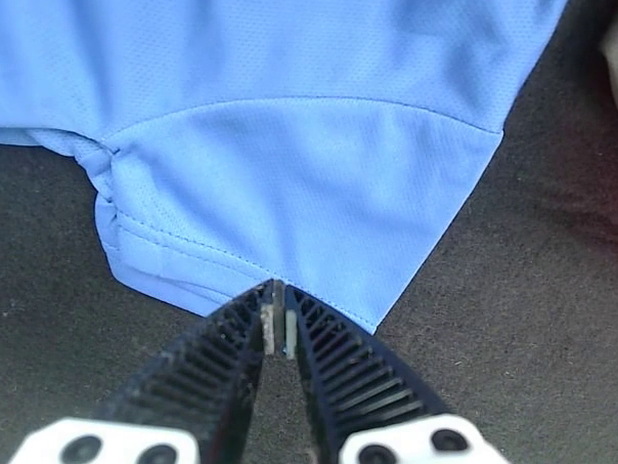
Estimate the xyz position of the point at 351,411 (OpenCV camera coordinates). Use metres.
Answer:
(0.008, 0.033, 0.086)

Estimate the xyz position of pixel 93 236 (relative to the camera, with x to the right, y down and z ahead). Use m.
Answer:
(-0.088, 0.002, 0.188)

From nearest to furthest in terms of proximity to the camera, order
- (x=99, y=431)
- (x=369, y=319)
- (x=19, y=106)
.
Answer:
(x=99, y=431) < (x=19, y=106) < (x=369, y=319)

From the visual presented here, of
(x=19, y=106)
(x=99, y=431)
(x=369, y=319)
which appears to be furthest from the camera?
(x=369, y=319)

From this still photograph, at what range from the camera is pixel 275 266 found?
0.180 metres

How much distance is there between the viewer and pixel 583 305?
0.199 meters

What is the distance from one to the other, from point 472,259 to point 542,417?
0.092 metres

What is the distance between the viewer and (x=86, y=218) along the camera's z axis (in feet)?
0.609

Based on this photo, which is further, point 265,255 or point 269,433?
point 269,433

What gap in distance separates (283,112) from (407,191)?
5.5 cm

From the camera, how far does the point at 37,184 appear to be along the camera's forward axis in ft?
0.591

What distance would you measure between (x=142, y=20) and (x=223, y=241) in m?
0.080

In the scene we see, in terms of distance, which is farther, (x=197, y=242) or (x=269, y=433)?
(x=269, y=433)

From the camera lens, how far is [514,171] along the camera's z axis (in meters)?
0.176

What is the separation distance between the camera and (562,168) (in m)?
0.176

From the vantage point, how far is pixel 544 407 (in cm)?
21.9

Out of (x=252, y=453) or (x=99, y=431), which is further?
(x=252, y=453)

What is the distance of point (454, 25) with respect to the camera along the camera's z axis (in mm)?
156

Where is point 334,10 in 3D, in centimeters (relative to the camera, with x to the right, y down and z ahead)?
(0.8, -7.4, 15.4)

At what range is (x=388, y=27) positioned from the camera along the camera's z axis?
15.6 centimetres

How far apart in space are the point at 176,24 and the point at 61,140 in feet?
0.187

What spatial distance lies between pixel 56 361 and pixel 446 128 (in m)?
0.196

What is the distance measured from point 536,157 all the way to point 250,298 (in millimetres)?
121
